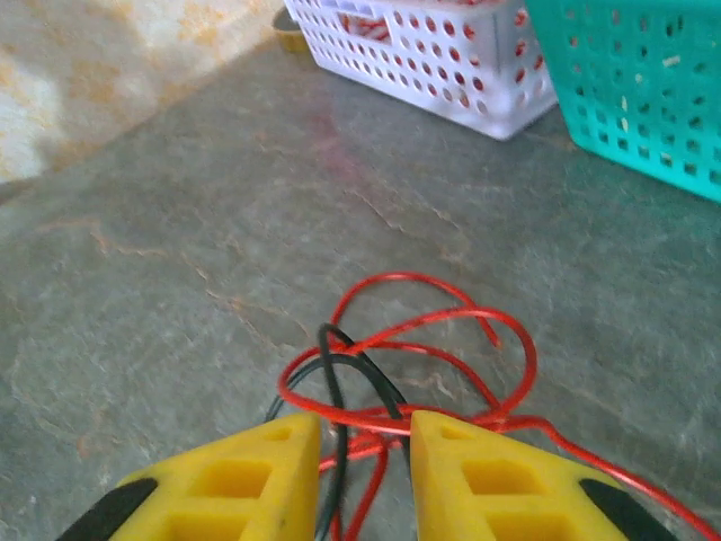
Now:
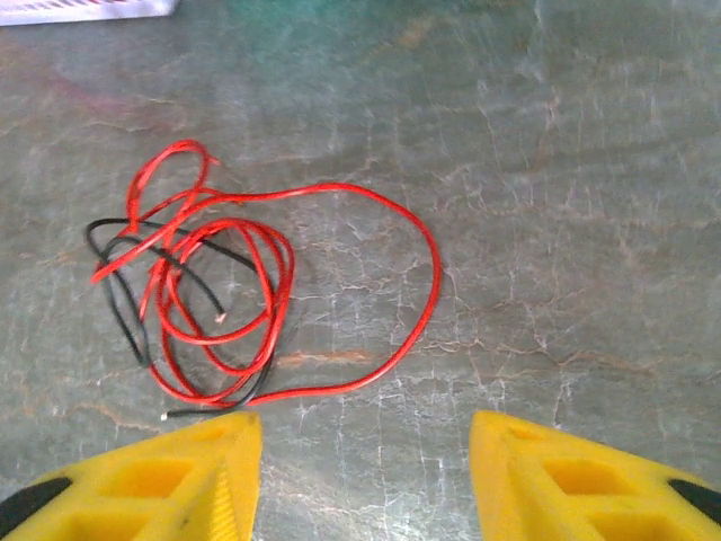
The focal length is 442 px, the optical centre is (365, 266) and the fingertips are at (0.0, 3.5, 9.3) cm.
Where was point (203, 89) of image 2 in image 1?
[504, 236]
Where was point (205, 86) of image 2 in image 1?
[509, 234]
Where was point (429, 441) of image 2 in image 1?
out of view
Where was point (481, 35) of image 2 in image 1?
out of view
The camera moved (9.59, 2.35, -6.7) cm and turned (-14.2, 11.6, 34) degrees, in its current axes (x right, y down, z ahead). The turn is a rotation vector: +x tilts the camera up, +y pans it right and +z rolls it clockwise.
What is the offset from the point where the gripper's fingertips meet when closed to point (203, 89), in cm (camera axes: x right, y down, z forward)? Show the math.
Match in image 1: (504, 236)
Lens distortion: small
Corrected for the turn = (504, 236) rotated by (14.2, -11.6, -34) degrees = (347, 80)
Disparity in x = 347 - 203 = 144 px
Pixels from centre = 347 - 365 = -18 px
Depth = (focal length × move right - pixels from centre × move ahead) / disparity = (442 × 9.59 - (-18) × (-6.7)) / 144 = (4238.78 - 120.6) / 144 = 4118.18 / 144 = 28.6 cm
Right of the camera ≈ -10.6 cm
Down from the camera ≈ -11.6 cm
From the fingertips = (right, down, depth) - fingertips = (-10.6, -11.6, 28.6) - (0.0, 3.5, 9.3) = (-10.6, -15.1, 19.3) cm
Would closing now pinch that exact spot? no
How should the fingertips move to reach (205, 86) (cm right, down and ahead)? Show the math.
Match in image 1: (509, 234)
Lens distortion: small
Corrected for the turn = (509, 234) rotated by (14.2, -11.6, -34) degrees = (350, 76)
Disparity in x = 350 - 205 = 145 px
Pixels from centre = 350 - 365 = -15 px
Depth = (focal length × move right - pixels from centre × move ahead) / disparity = (442 × 9.59 - (-15) × (-6.7)) / 145 = (4238.78 - 100.5) / 145 = 4138.28 / 145 = 28.5 cm
Right of the camera ≈ -10.4 cm
Down from the camera ≈ -11.8 cm
From the fingertips = (right, down, depth) - fingertips = (-10.4, -11.8, 28.5) - (0.0, 3.5, 9.3) = (-10.4, -15.3, 19.2) cm
Would closing now pinch that exact spot? no
